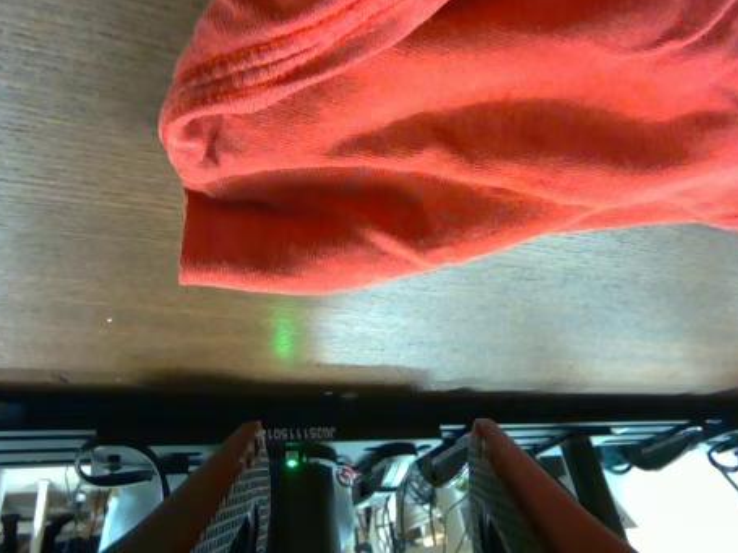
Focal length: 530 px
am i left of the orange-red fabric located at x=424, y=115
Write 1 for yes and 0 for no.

1

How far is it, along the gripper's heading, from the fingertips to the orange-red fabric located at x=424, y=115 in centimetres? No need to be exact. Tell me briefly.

6 centimetres or so.

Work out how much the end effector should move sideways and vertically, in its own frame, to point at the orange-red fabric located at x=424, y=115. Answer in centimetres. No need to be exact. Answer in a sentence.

The gripper should go 1 centimetre right and 5 centimetres up.

